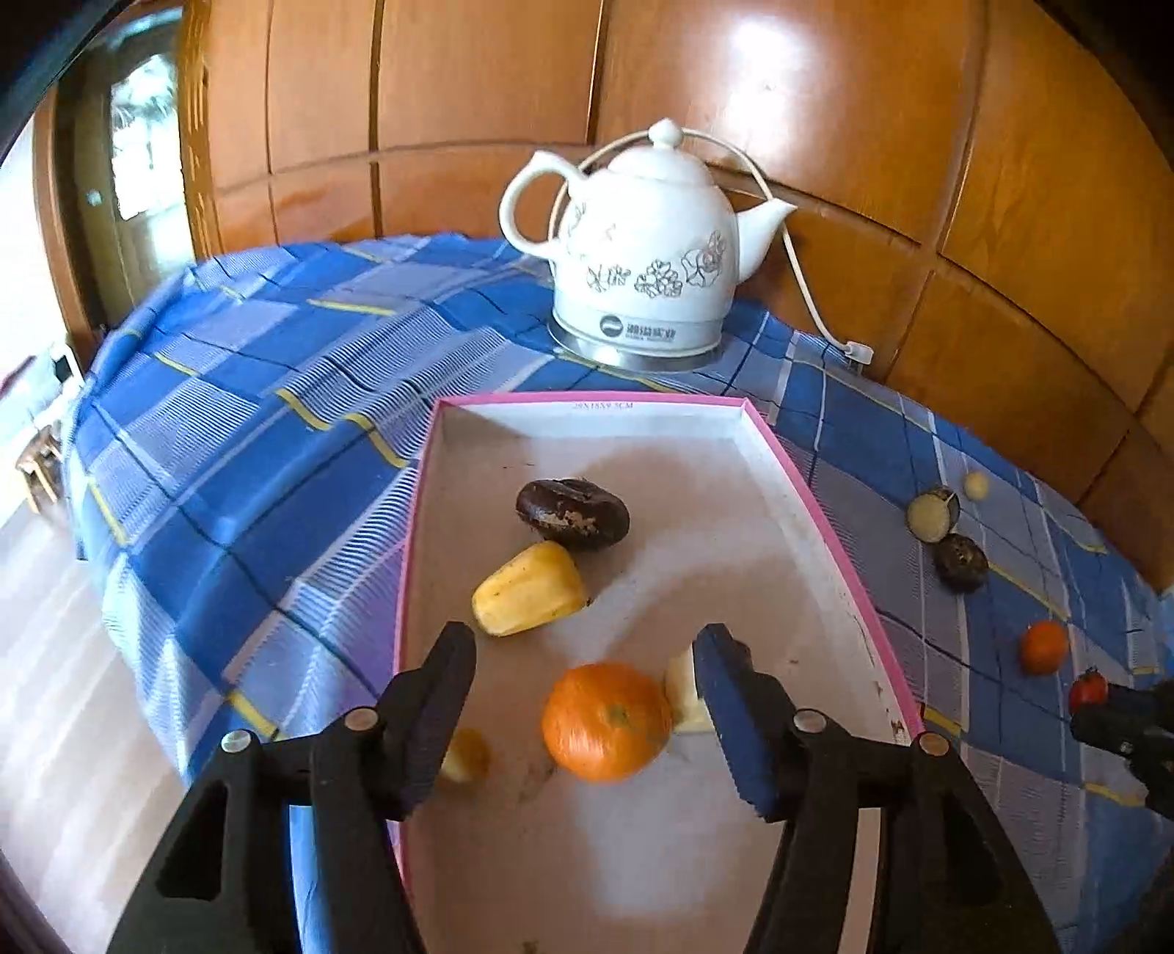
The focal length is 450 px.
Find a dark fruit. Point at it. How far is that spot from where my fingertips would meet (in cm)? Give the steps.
Where the fingertips would meet: pixel (583, 629), depth: about 13.1 cm
Dark fruit: pixel (577, 514), depth: about 17.9 cm
Ahead = object depth - fingertip depth = 17.9 - 13.1 = 4.8 cm
Right of the fingertips: about -0.3 cm
Down from the fingertips: about -3.4 cm
Distance = sqrt(ahead^2 + right^2 + down^2) = sqrt(4.8^2 + (-0.3)^2 + (-3.4)^2) = 5.9 cm
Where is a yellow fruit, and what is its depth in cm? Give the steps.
Location: (540, 588)
Opposite edges: (474, 614), (576, 568)
Apparent size = sqrt((576 - 474)^2 + (614 - 568)^2) = 112 px
Actual size: about 4.2 cm
Distance from the camera = focal length * actual size / apparent size = 450 * 4.2 / 112 = 16.9 cm
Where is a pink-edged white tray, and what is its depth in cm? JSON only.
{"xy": [540, 859], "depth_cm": 11.8}
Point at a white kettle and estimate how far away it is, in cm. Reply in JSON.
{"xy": [650, 253], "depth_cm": 27.0}
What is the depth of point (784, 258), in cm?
39.4
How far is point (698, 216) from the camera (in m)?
0.260
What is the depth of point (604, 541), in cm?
18.8
